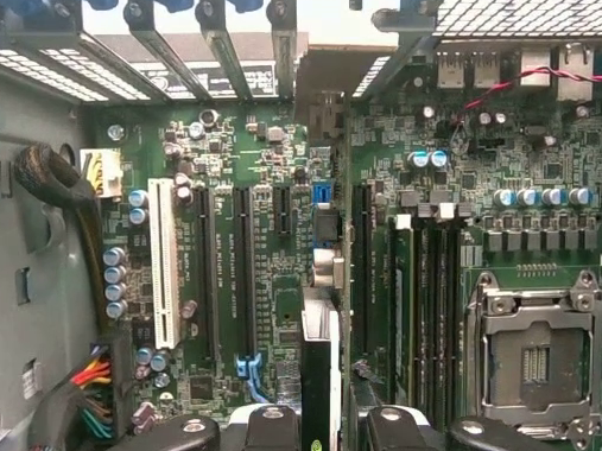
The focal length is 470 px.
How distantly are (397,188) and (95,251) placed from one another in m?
0.159

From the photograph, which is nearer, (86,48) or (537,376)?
(86,48)

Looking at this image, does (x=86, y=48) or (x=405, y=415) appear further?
(x=86, y=48)

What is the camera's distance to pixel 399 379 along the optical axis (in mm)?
247

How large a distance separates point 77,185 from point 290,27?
4.68 inches

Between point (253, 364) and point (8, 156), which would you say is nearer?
point (8, 156)

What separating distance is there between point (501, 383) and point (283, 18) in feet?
0.720

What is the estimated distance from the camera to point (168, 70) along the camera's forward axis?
0.180 m

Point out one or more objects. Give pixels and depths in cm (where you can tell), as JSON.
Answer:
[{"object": "gpu", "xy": [317, 405]}, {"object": "motherboard", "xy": [235, 144], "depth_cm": 24.3}]

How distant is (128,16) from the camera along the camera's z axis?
132mm

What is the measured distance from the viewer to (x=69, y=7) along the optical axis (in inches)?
5.14

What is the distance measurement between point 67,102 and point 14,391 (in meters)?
0.130

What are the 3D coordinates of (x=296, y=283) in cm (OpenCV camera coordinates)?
(-0.2, 3.1, 24.8)

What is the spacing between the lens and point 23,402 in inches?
7.23

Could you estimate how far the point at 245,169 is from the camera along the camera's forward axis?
0.244 meters

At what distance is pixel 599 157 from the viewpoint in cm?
24.7

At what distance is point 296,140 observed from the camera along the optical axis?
244 millimetres

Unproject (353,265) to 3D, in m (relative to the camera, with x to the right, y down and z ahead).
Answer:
(0.027, 0.021, 0.245)
